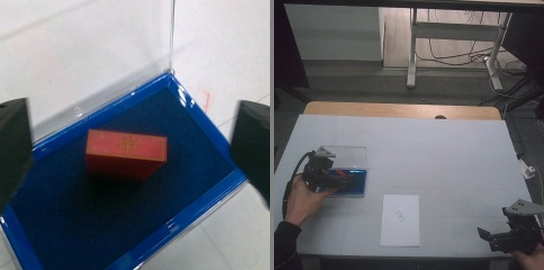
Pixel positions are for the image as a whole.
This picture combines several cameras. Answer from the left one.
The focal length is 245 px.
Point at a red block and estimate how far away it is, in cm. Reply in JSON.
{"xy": [127, 153], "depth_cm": 10.4}
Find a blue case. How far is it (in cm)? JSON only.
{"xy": [214, 195], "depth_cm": 13.6}
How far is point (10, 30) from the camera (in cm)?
18.6
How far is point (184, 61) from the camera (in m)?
0.188
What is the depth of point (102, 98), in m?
0.171
